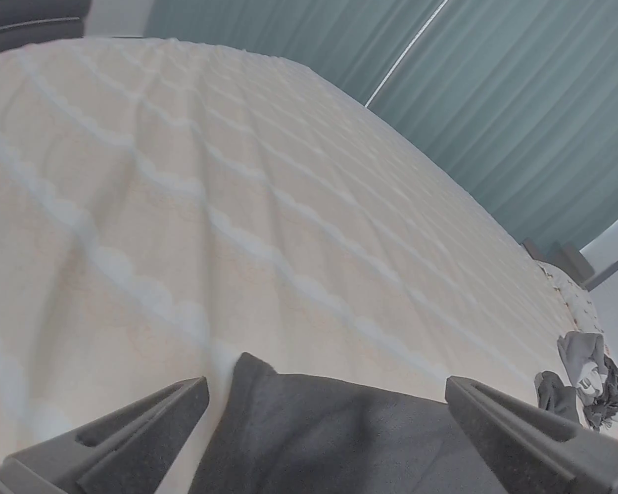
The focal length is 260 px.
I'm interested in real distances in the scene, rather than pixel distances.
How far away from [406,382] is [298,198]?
0.633 feet

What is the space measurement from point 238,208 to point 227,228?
1.02 inches

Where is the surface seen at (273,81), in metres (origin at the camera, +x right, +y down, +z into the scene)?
(-0.085, -0.387, 0.544)

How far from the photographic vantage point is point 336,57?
119.9 cm

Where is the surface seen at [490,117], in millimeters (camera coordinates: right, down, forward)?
(941, -697, 1089)

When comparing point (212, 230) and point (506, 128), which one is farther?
point (506, 128)

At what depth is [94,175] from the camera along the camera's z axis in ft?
0.482

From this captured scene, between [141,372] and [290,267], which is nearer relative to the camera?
[141,372]

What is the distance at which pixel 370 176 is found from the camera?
1.359 ft

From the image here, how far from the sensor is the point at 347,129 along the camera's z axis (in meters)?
0.551

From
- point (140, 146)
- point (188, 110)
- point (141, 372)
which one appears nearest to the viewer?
point (141, 372)

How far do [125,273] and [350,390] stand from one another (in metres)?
0.138

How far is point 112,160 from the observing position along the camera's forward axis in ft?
0.535

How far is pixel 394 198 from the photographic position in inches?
16.12

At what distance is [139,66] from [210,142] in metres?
0.212

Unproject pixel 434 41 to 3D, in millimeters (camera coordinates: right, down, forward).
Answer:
(604, -1035, 992)

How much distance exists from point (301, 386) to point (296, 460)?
36mm

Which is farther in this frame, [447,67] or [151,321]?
[447,67]

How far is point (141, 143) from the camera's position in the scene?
19.1 centimetres

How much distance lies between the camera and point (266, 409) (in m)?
0.106

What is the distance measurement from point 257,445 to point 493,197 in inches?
67.10

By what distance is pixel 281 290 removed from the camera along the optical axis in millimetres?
170

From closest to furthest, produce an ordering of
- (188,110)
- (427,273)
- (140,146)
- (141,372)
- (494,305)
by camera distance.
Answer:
(141,372) → (140,146) → (188,110) → (427,273) → (494,305)
